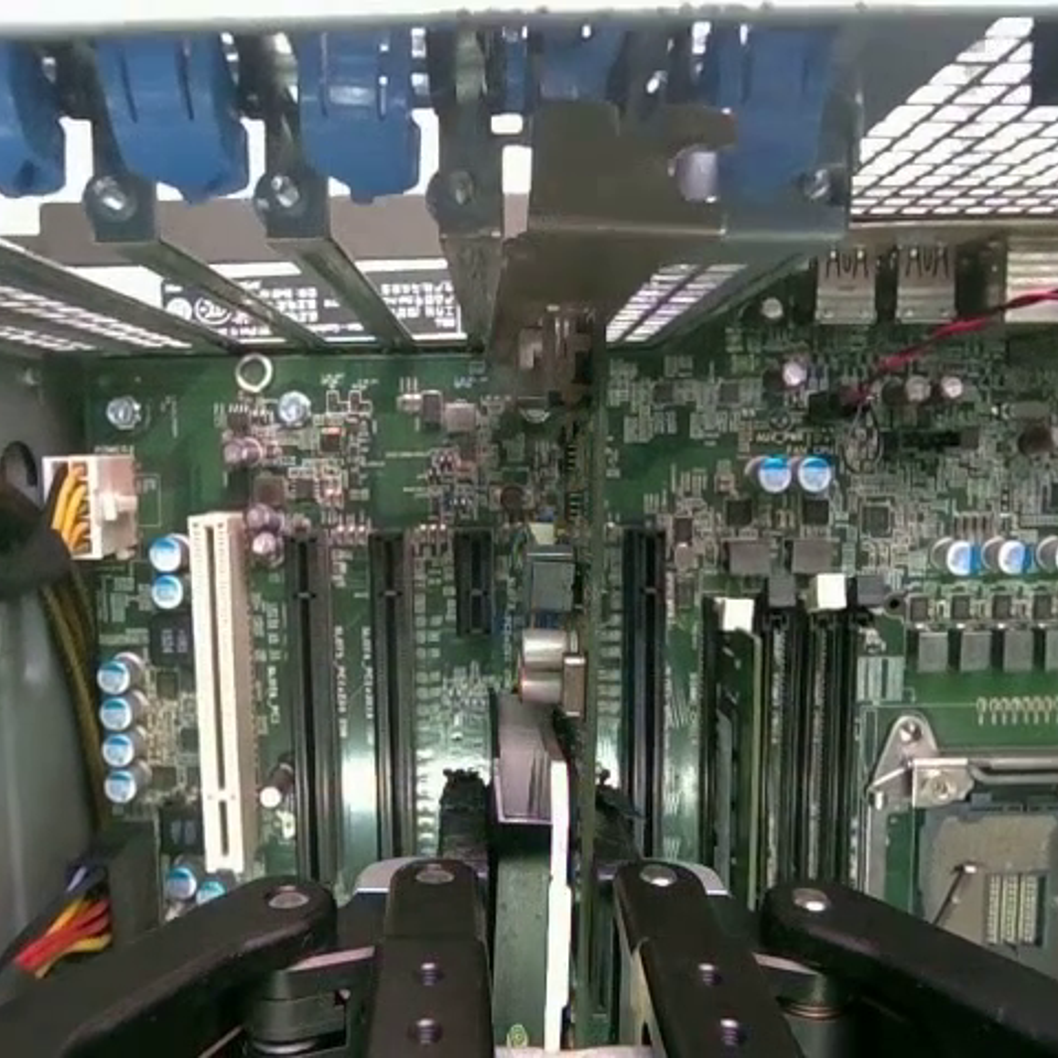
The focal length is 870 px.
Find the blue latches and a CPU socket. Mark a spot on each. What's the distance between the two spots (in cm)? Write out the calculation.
Blue latches: pixel (164, 113), depth ~ 8.6 cm
CPU socket: pixel (1021, 818), depth ~ 21.6 cm
Offset in the image plane ~ 20.1 cm
Depth offset = 21.6 - 8.6 = 13.0 cm
Straight-line distance = sqrt(offset in the image plane**2 + depth offset**2) = sqrt(20.1**2 + 13.0**2) = 23.9 cm
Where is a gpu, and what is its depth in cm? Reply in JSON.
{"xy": [534, 796], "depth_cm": 13.2}
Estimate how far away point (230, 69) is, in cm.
9.1
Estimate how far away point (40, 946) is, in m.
0.180
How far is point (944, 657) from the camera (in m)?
0.207
